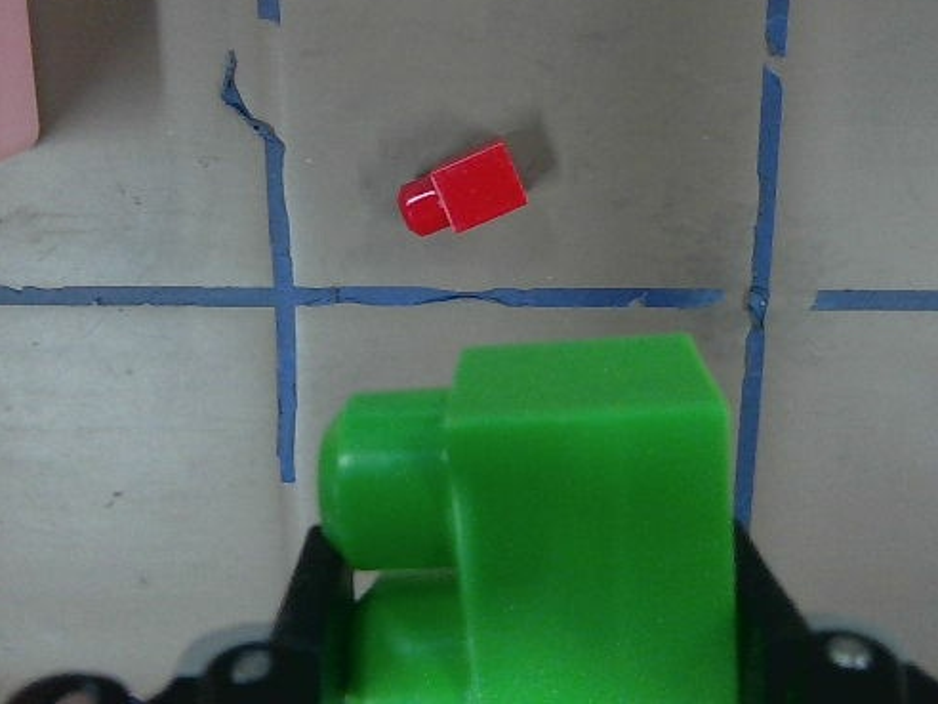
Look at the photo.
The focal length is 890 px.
(1) Looking at the red block, how wide is it in mm? Just the number.
Solution: 31
(2) How long is the red block from one end to the other in mm? Just the number.
Solution: 56
